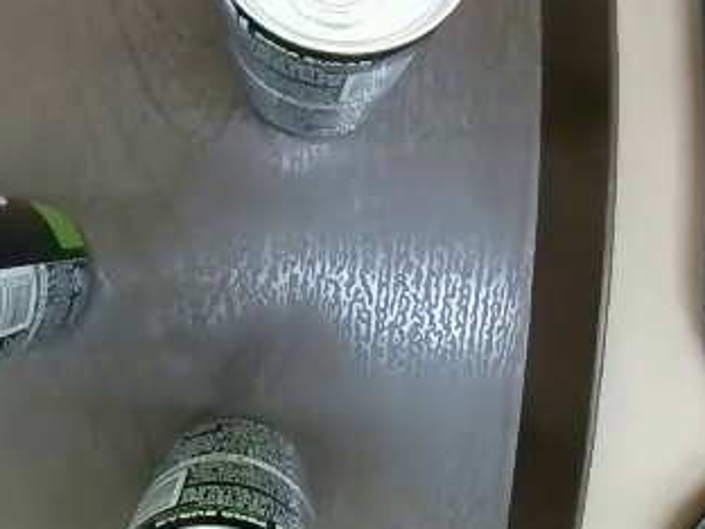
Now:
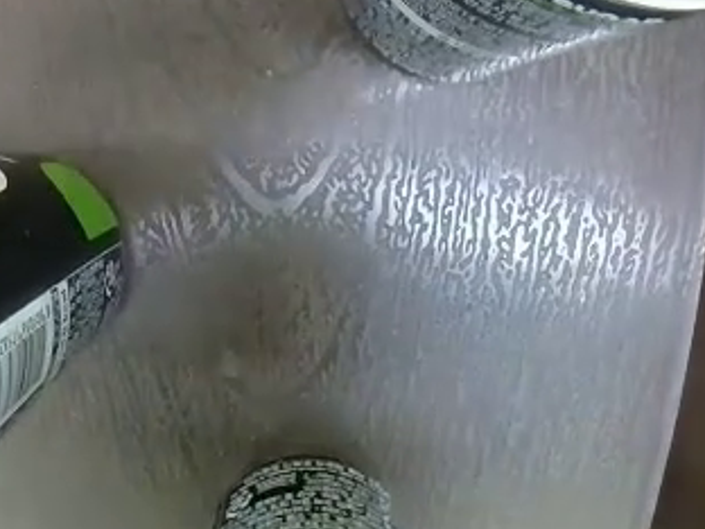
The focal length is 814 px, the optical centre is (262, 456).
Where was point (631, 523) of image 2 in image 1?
[497, 477]
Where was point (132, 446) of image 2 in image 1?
[96, 419]
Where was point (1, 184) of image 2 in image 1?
[3, 202]
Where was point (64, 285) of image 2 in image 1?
[43, 267]
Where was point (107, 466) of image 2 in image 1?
[77, 436]
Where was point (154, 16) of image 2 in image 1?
[111, 100]
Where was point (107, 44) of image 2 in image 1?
[78, 120]
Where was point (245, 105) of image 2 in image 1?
[176, 162]
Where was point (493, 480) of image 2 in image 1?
[377, 442]
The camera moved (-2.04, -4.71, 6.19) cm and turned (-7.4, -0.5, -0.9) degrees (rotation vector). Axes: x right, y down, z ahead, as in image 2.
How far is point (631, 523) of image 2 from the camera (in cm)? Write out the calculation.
Same point in image 1: (497, 477)
Lens distortion: too large to triangulate
Estimated depth ≈ 22.1 cm
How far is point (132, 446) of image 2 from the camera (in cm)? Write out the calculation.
Same point in image 1: (96, 419)
Lens distortion: small
Corrected for the turn = (96, 419) rotated by (7.4, 0.5, 0.9) degrees = (102, 310)
Disparity in y = 310 - 446 = -136 px
Pixels from centre = 310 - 456 = -146 px
Depth = (focal length × move down - pixels from centre × move ahead) / disparity = (814 × (-4.71) - (-146) × 6.19) / (-136) = (-3833.94 - (-903.74)) / (-136) = -2930.2 / (-136) = 21.5 cm
